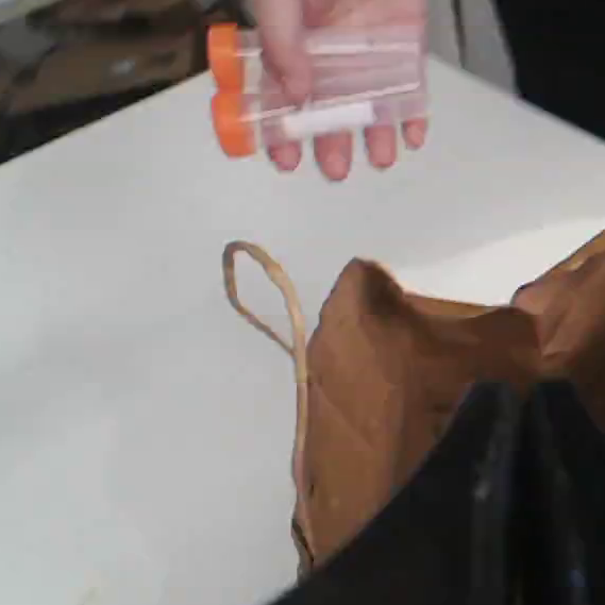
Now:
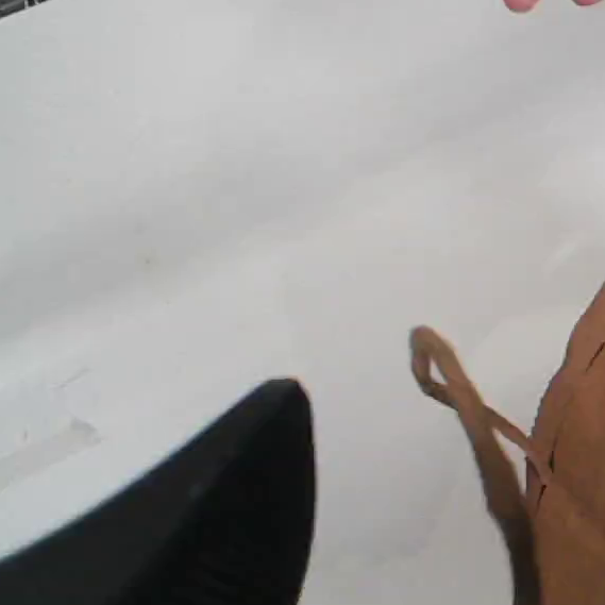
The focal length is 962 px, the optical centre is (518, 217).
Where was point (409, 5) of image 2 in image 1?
[182, 197]
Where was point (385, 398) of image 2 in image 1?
[203, 499]
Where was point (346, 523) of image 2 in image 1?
[182, 601]
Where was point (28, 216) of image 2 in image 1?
out of view
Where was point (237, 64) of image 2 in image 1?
[29, 267]
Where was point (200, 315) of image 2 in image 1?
[23, 474]
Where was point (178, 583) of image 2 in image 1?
on the gripper
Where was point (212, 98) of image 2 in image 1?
[8, 299]
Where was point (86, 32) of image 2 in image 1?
out of view
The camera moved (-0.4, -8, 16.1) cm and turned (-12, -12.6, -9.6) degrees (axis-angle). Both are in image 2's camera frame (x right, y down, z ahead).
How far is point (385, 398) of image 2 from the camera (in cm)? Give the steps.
In image 1: (203, 499)
Lens distortion: small
Without the rotation = (203, 499) rotated by (12, 12.6, 9.6) degrees = (408, 248)
Shift in y = 248 - 398 = -150 px
Pixels from centre = 248 - 217 = 31 px
Depth = (focal length × move down - pixels from centre × move ahead) / shift = (962 × (-8) - 31 × 16.1) / (-150) = (-7696 - 499.1) / (-150) = -8195.1 / (-150) = 54.6 cm
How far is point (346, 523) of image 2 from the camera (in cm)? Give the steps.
In image 1: (182, 601)
Lens distortion: small
Without the rotation = (182, 601) rotated by (12, 12.6, 9.6) degrees = (380, 332)
Shift in y = 332 - 523 = -191 px
Pixels from centre = 332 - 217 = 115 px
Depth = (focal length × move down - pixels from centre × move ahead) / shift = (962 × (-8) - 115 × 16.1) / (-191) = (-7696 - 1851.5) / (-191) = -9547.5 / (-191) = 50.0 cm
